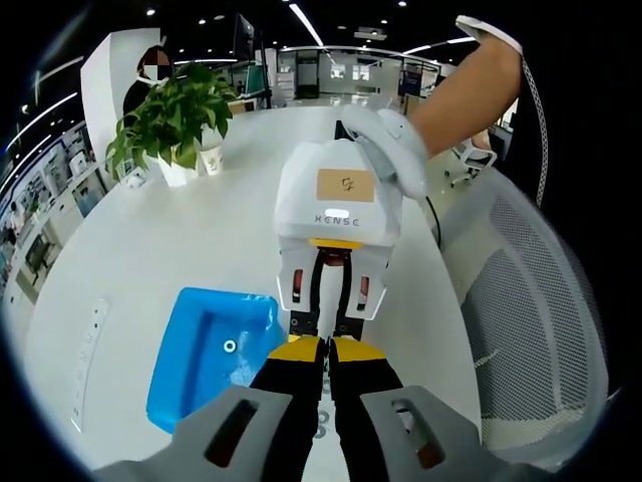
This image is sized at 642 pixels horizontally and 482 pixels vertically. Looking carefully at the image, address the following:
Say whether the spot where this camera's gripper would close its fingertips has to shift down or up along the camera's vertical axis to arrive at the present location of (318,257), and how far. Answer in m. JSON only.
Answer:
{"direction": "up", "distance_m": 0.047}

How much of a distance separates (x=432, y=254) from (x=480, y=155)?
194.0cm

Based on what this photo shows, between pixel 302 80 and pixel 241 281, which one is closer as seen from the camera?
pixel 241 281

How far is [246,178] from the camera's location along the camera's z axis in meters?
0.49

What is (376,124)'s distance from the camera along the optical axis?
0.309 feet

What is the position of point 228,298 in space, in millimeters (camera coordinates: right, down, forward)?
(-102, 60, 203)

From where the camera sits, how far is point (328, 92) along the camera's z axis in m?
4.54

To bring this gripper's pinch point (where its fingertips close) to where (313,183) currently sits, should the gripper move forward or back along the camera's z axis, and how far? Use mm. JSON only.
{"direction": "back", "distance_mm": 21}

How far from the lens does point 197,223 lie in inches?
14.48

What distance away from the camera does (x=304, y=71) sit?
13.546ft

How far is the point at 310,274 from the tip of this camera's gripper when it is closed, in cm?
5.8

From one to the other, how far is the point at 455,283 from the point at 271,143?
716mm

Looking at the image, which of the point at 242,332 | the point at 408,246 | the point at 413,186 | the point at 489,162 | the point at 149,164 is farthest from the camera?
the point at 489,162

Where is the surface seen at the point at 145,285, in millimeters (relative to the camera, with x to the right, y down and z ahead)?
(-300, 73, 255)

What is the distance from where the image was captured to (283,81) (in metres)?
4.20

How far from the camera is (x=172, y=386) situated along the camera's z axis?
0.14 meters

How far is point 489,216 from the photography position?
25.7 centimetres

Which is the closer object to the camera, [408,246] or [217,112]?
[408,246]

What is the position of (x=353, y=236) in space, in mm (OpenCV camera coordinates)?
(13, -3, 95)

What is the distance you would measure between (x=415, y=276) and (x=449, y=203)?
181.8 centimetres

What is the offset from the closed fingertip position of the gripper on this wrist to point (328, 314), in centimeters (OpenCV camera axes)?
(0.1, 2.9, 12.9)

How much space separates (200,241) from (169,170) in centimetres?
31.8

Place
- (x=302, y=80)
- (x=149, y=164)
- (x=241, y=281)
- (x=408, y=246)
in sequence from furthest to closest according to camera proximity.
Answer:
(x=302, y=80) → (x=149, y=164) → (x=408, y=246) → (x=241, y=281)

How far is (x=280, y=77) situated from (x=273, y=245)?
574.6 centimetres

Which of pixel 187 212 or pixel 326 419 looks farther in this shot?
pixel 187 212

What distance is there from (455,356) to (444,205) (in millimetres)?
1837

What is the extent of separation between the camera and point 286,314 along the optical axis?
0.24 m
